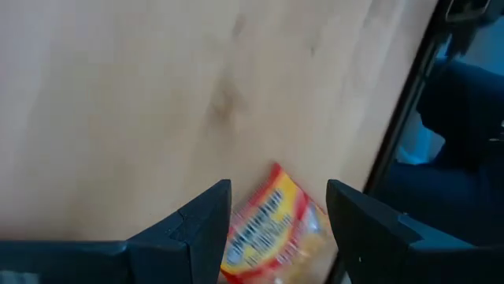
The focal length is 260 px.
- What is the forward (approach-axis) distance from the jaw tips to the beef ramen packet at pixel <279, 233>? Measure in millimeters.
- 134 millimeters forward.
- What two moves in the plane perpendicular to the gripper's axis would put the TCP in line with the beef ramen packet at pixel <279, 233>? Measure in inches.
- The gripper should go 0.7 inches right and 5.2 inches down.
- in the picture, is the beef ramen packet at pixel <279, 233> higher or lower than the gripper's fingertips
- In the picture, the beef ramen packet at pixel <279, 233> appears lower than the gripper's fingertips.
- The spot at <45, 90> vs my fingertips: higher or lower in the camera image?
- In the camera image, the spot at <45, 90> appears higher than the fingertips.
